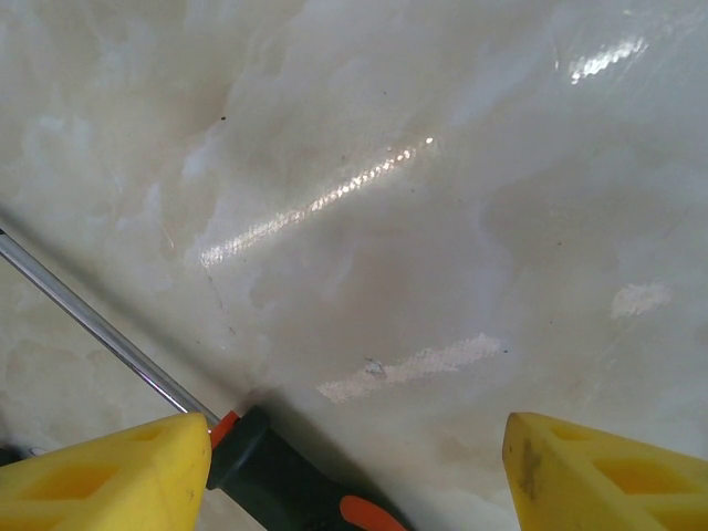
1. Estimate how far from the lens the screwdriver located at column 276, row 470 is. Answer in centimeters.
11.8 cm
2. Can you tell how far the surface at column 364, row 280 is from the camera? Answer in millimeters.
108 mm
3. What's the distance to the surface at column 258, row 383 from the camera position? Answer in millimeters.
130 mm
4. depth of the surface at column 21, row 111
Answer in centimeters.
11.9 cm
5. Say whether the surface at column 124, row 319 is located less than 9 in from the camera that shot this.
yes
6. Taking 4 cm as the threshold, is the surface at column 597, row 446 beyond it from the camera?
yes
